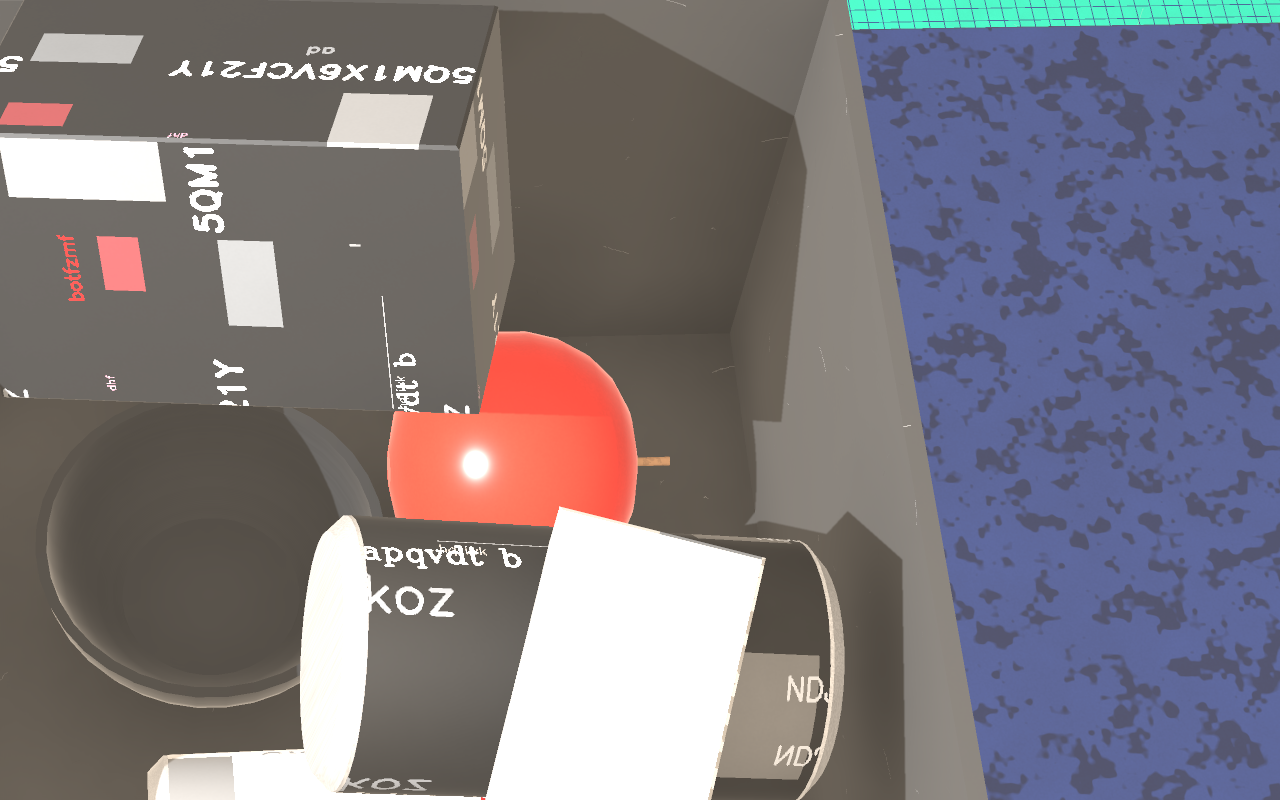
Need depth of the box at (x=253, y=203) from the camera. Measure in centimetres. ~69 cm
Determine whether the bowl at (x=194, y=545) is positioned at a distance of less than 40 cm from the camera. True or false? False
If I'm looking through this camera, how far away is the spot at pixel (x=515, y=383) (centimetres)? ~80 cm
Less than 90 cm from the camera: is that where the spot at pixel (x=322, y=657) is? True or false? True
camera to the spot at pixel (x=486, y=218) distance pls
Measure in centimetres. ~72 cm
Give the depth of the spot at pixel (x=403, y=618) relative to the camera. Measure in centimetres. ~67 cm
